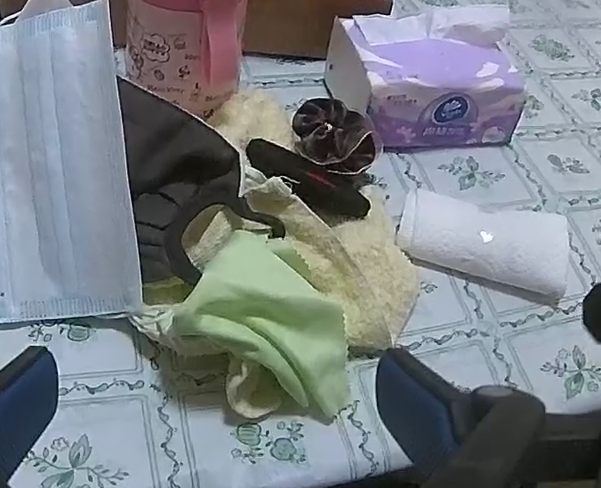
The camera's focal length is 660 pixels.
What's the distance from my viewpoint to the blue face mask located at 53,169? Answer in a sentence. The blue face mask located at 53,169 appears at a camera distance of 34.3 cm.
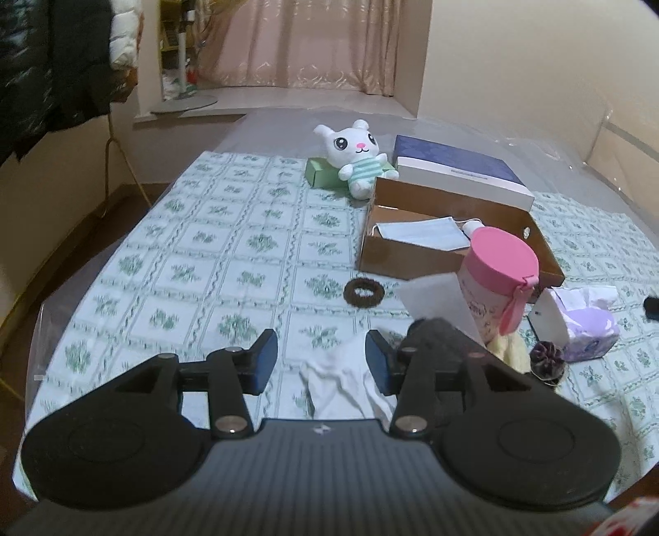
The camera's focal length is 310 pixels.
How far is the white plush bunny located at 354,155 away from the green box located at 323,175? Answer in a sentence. Taking depth into account, the white plush bunny located at 354,155 and the green box located at 323,175 are 8.5 cm apart.
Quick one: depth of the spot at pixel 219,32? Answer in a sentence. The camera sees the spot at pixel 219,32 at a depth of 160.1 cm.
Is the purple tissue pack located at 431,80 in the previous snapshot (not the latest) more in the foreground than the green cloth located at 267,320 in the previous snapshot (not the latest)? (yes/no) no
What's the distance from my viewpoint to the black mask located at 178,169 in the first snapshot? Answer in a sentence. Along the camera's viewing axis, the black mask located at 178,169 in the first snapshot is 35.6 cm out.
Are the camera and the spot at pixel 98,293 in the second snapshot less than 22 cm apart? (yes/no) no
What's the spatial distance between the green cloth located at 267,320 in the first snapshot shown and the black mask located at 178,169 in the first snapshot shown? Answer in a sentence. The green cloth located at 267,320 in the first snapshot shown and the black mask located at 178,169 in the first snapshot shown sit about 9.8 cm from each other.
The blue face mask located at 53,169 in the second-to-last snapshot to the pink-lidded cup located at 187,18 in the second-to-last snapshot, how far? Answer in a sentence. The real-world distance between the blue face mask located at 53,169 in the second-to-last snapshot and the pink-lidded cup located at 187,18 in the second-to-last snapshot is approximately 13.7 cm.
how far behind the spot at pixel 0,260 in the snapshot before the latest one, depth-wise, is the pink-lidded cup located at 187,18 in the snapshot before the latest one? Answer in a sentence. The pink-lidded cup located at 187,18 in the snapshot before the latest one is farther from the camera than the spot at pixel 0,260 in the snapshot before the latest one by 6.0 cm.
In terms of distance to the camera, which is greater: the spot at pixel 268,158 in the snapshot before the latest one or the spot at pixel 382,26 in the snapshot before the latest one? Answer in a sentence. Of the spot at pixel 268,158 in the snapshot before the latest one and the spot at pixel 382,26 in the snapshot before the latest one, the more distant from the viewpoint is the spot at pixel 382,26 in the snapshot before the latest one.
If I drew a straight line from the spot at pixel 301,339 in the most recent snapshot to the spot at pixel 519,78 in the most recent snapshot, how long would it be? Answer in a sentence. The spot at pixel 301,339 in the most recent snapshot and the spot at pixel 519,78 in the most recent snapshot are 164.6 cm apart.
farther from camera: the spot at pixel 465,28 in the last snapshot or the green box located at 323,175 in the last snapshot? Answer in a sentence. Of the pair the spot at pixel 465,28 in the last snapshot and the green box located at 323,175 in the last snapshot, the one farther out is the spot at pixel 465,28 in the last snapshot.
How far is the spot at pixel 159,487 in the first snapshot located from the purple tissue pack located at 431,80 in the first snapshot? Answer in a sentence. The spot at pixel 159,487 in the first snapshot and the purple tissue pack located at 431,80 in the first snapshot are 32.6 cm apart.
